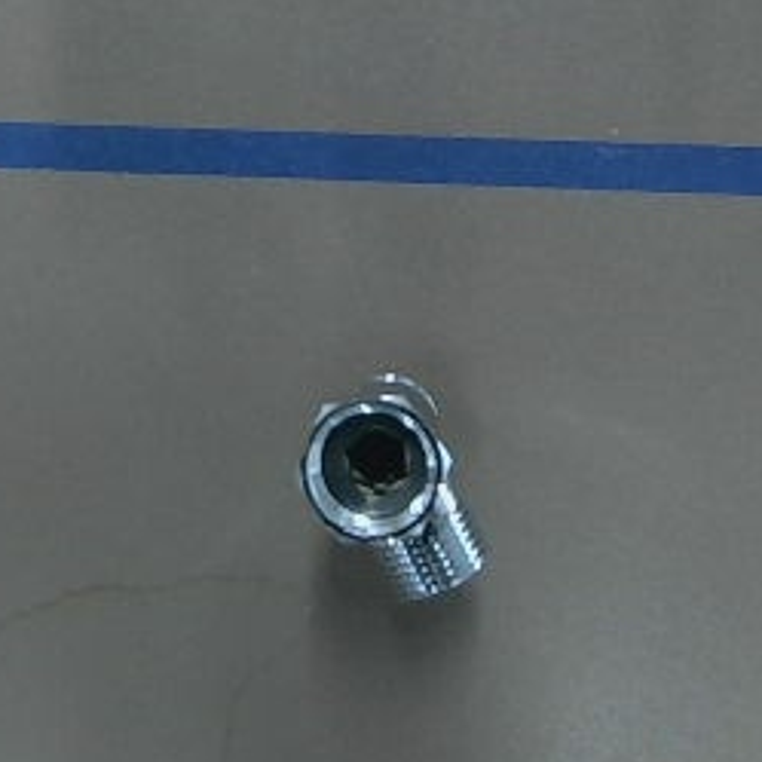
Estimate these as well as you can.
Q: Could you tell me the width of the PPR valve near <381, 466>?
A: 2.4cm
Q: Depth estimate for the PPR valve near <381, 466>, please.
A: 25.8cm
